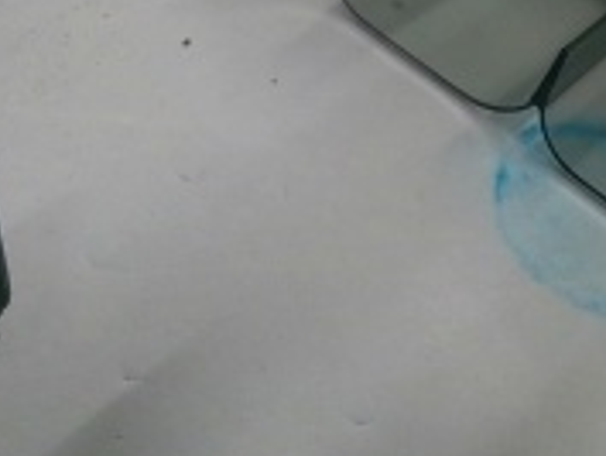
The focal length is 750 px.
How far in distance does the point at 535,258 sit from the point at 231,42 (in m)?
0.080

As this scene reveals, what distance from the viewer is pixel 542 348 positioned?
13.2 cm

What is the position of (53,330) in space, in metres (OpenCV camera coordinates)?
(-0.040, 0.016, 0.121)

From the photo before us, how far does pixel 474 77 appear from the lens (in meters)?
0.159

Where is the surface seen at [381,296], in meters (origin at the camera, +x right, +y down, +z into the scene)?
(0.014, 0.012, 0.134)

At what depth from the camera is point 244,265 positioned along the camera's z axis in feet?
0.437

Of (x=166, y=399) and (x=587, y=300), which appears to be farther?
(x=587, y=300)

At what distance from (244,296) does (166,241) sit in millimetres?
18

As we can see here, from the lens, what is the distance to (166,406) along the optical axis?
4.61 inches

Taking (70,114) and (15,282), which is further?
(70,114)

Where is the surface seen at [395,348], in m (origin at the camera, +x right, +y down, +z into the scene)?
(0.016, 0.020, 0.128)

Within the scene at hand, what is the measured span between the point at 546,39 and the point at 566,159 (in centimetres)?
3.0

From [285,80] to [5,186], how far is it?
6.1 centimetres

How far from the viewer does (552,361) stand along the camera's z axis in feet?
0.429

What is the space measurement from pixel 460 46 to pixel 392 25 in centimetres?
1.9

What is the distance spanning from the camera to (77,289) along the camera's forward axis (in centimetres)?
12.6

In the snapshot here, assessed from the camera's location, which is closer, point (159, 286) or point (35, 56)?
point (159, 286)

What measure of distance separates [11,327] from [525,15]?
0.108 meters

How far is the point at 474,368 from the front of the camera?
128 mm

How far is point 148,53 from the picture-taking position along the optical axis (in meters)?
0.159

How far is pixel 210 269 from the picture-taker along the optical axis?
132 millimetres
